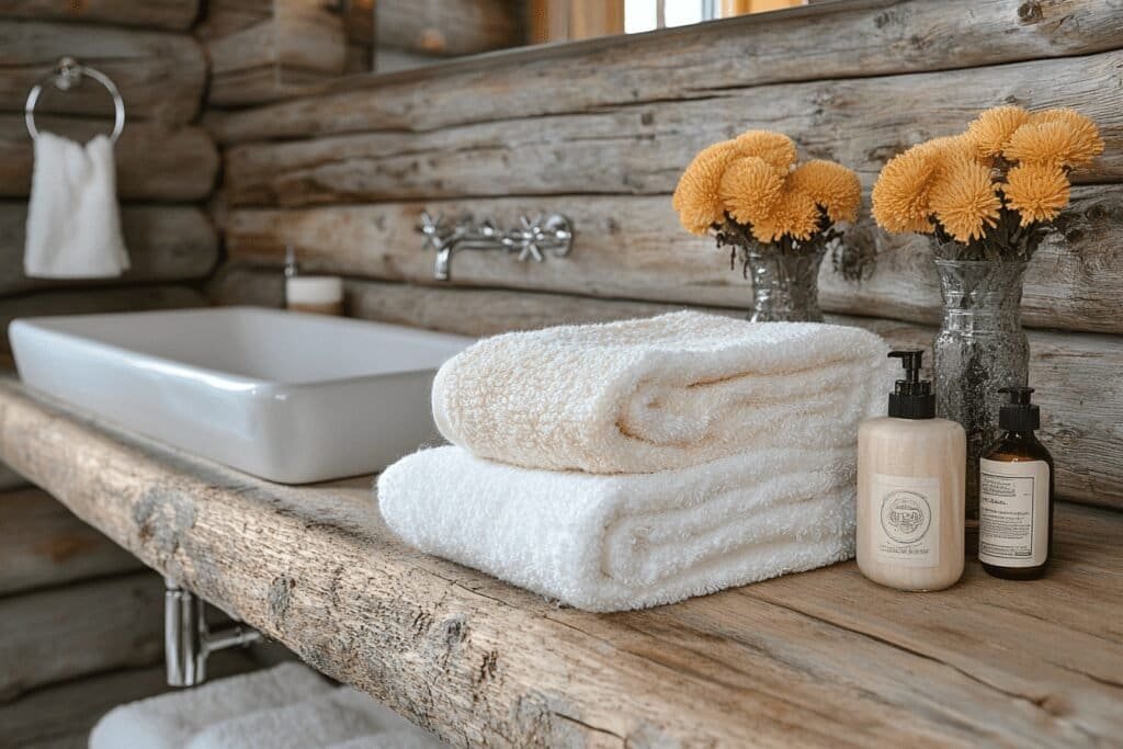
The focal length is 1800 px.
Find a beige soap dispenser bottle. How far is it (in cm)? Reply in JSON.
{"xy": [909, 489], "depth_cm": 133.6}
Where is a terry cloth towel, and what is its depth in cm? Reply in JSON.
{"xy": [626, 521], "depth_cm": 129.9}
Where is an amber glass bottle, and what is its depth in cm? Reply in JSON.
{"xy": [1016, 496], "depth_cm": 136.5}
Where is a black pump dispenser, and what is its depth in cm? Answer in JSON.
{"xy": [912, 388], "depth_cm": 134.8}
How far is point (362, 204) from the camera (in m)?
2.72
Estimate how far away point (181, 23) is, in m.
3.03
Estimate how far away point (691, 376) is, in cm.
133.3
